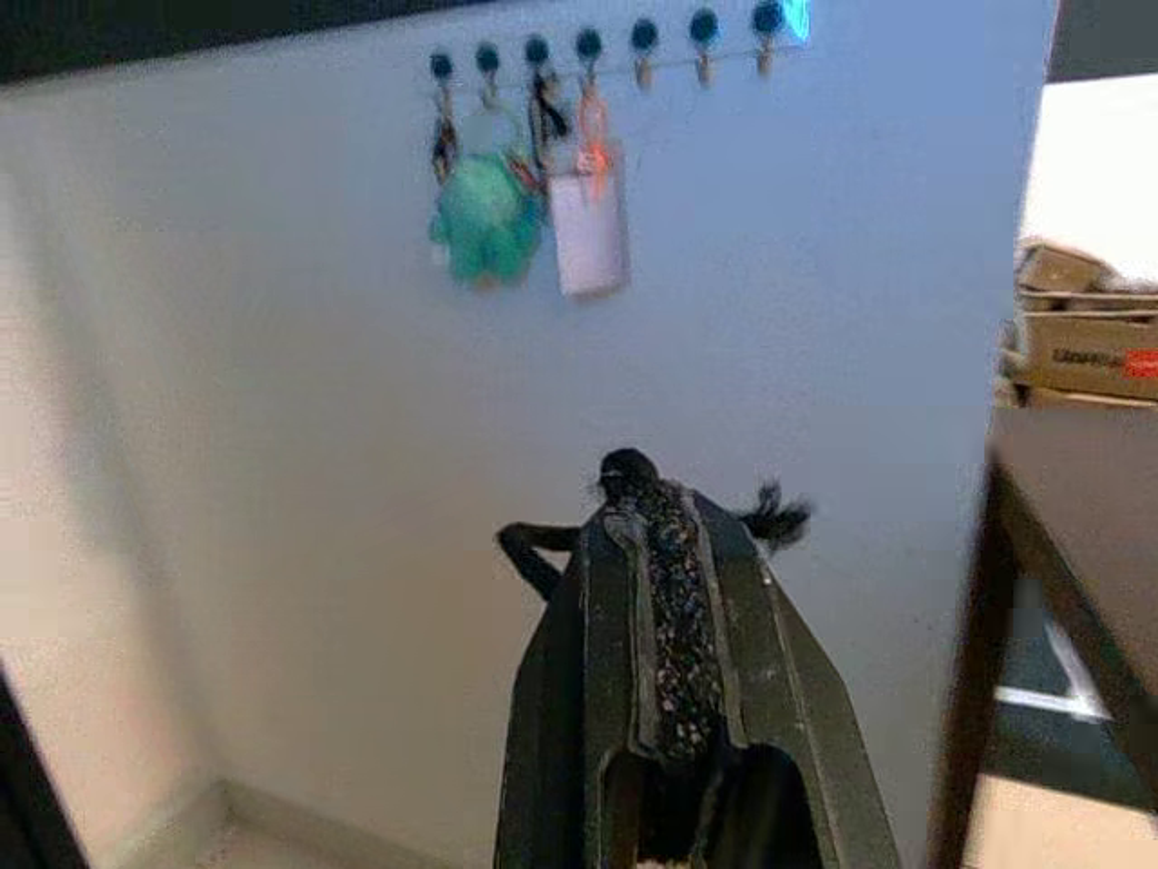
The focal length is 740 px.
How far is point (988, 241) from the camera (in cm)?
43.3
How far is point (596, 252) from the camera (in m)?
0.51
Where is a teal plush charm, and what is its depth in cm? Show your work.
Pixel: (489, 212)
Edges: (484, 154), (484, 281)
Size in pixels = 281 - 154 = 127 px
Real size ≈ 8.7 cm
Depth = focal length * real size / size in pixels = 740 * 8.7 / 127 = 50.7 cm
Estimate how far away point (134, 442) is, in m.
0.79
